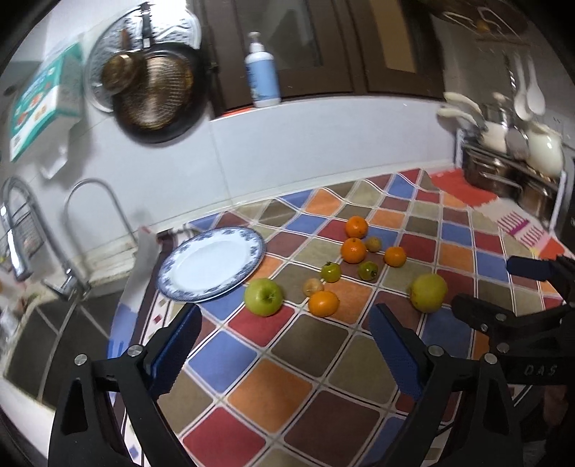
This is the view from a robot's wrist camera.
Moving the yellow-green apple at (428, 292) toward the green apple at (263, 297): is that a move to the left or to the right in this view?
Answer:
left
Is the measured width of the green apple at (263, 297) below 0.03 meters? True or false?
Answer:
false
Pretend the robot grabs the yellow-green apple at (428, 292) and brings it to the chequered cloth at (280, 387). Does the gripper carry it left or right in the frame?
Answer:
left
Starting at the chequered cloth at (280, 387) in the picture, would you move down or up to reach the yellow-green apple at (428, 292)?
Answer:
up
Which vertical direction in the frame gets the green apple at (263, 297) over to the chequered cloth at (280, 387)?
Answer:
down
